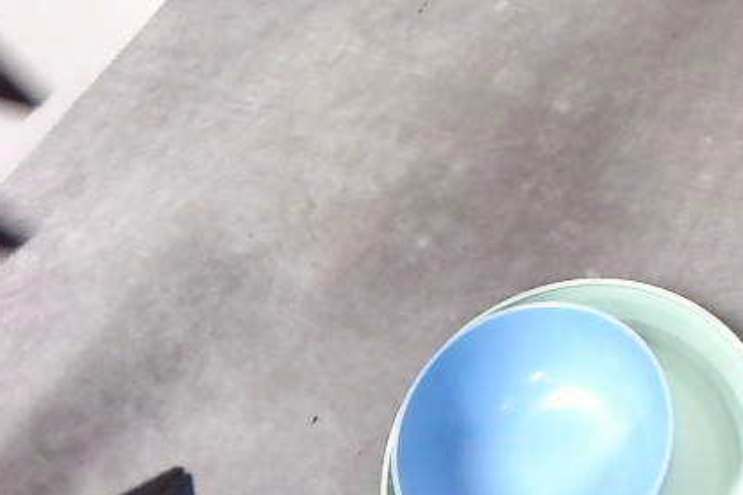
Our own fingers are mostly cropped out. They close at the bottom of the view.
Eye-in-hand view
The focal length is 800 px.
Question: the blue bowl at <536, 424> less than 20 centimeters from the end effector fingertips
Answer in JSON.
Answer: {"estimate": false}

